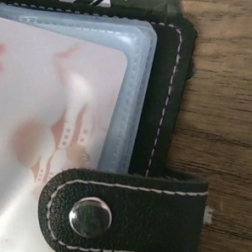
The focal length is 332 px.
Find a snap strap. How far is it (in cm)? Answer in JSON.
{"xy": [125, 214], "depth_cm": 7.6}
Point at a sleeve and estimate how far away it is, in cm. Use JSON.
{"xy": [14, 113], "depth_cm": 9.3}
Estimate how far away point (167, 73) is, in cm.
9.1
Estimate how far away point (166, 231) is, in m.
0.08
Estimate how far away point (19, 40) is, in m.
0.09
